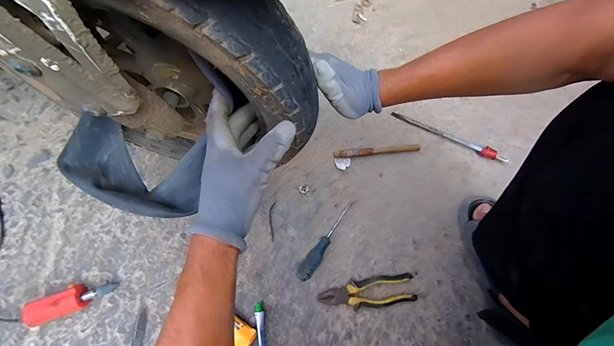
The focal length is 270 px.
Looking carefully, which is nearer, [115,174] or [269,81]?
[269,81]

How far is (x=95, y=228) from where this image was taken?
1.847ft

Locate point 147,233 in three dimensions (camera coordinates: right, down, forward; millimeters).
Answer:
(-330, 126, 563)

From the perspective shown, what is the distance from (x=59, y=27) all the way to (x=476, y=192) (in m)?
0.698

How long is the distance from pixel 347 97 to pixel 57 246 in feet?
2.119

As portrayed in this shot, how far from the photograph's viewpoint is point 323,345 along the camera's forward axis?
1.689ft

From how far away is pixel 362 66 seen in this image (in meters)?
0.686

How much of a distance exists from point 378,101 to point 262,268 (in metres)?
0.391

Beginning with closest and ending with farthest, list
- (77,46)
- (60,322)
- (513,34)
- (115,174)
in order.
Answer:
1. (77,46)
2. (513,34)
3. (115,174)
4. (60,322)

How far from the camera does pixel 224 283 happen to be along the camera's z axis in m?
0.245

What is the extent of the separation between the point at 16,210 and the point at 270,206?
531mm

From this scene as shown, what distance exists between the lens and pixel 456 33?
0.715 m

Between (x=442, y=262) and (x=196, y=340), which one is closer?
(x=196, y=340)

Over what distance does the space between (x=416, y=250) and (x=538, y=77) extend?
389 millimetres

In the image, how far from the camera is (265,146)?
0.261 metres

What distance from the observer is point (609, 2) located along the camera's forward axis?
229mm

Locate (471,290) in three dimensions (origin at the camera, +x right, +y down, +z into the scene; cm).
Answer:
(33.4, 23.8, 55.2)

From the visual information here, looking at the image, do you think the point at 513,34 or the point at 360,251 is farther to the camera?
the point at 360,251

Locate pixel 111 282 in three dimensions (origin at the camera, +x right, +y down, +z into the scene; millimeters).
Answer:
(-384, 214, 534)

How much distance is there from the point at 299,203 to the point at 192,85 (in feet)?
1.065

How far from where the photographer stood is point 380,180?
0.600 m

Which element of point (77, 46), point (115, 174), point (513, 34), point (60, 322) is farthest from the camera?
point (60, 322)

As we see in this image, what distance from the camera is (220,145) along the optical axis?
0.280 metres
